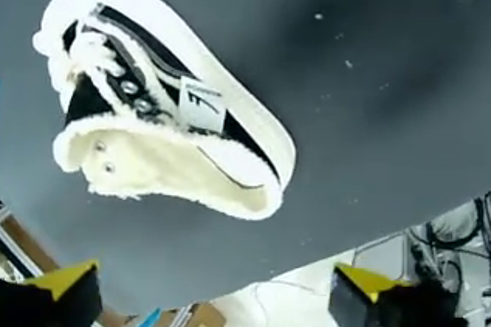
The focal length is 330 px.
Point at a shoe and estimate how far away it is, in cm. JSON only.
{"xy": [161, 120], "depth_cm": 19.4}
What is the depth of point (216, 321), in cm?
187.5
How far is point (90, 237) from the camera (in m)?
0.519
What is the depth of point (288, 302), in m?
1.596
